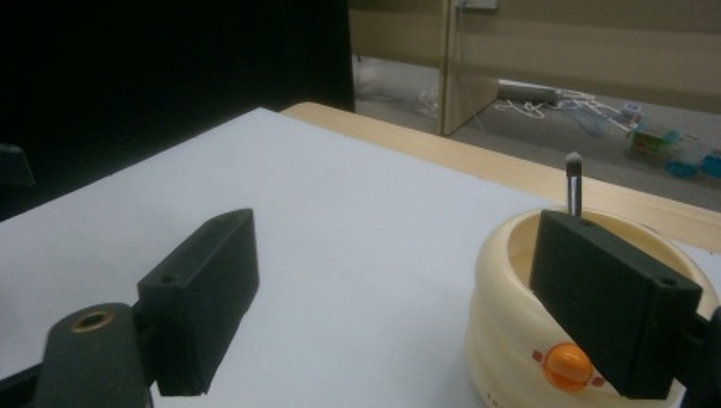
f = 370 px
Q: Nearer to camera: the surface at 405,218, or the surface at 601,284? Answer in a sentence.
A: Of the surface at 601,284 and the surface at 405,218, the one nearer the lens is the surface at 601,284.
Q: Determine whether the surface at 704,255 is positioned farther from the camera than the surface at 34,213. True or false?
A: False
Q: is the camera less than 630 mm away from the surface at 135,194
True or false?
A: True
Q: Which of these is closer to the viewer: the surface at 641,296 or the surface at 687,102? Answer in a sentence.
A: Between the surface at 641,296 and the surface at 687,102, the one closer to the camera is the surface at 641,296.
